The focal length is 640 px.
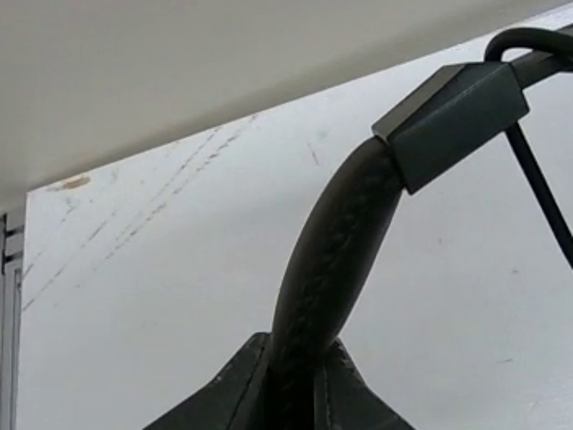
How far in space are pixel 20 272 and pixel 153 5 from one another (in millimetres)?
299

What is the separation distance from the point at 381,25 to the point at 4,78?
1.006 ft

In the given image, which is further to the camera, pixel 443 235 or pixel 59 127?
pixel 59 127

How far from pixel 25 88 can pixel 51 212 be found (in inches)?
5.04

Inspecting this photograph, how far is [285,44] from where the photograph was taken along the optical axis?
0.541 metres

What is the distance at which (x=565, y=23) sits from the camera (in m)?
0.517

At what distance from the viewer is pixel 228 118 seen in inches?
23.56

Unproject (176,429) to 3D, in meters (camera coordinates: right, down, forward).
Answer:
(-0.016, 0.031, 0.090)

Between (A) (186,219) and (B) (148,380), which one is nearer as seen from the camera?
(B) (148,380)

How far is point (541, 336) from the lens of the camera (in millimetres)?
410

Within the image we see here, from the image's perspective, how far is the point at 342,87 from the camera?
0.566 m

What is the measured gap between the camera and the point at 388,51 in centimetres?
56.0

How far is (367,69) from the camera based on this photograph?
568 millimetres

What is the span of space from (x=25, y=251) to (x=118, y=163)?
0.391ft

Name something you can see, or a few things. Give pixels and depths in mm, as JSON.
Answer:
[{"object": "headphones", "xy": [450, 124], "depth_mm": 105}, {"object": "padded headband", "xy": [336, 228], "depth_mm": 107}]

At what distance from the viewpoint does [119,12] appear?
0.493m

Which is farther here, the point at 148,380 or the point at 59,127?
the point at 59,127

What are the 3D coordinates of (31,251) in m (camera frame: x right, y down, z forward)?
(-0.236, 0.035, 0.608)
